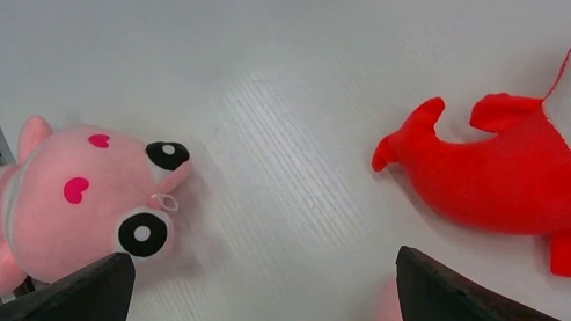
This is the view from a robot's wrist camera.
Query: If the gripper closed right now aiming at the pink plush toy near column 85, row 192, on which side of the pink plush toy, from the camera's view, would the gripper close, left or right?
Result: right
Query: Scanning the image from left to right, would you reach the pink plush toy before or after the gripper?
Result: before
